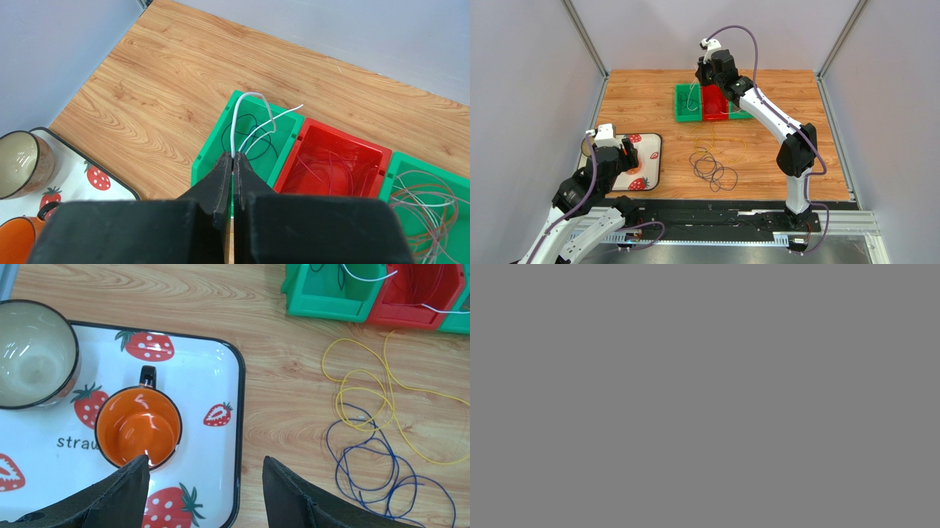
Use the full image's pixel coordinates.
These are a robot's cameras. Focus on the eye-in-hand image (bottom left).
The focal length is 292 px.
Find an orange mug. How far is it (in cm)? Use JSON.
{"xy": [137, 429], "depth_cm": 37.0}
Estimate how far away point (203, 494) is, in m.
0.37
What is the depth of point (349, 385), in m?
0.44
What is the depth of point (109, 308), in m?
0.41
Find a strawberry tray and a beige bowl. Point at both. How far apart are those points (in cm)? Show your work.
Strawberry tray: pixel (233, 432), depth ≈ 39.1 cm
Beige bowl: pixel (14, 354), depth ≈ 35.0 cm
Difference in the image plane ≈ 28.5 cm
Depth difference = 39.1 − 35.0 = 4.1 cm
Straight-line distance = √(difference in the image plane² + depth difference²) = √(28.5² + 4.1²) = 28.8 cm
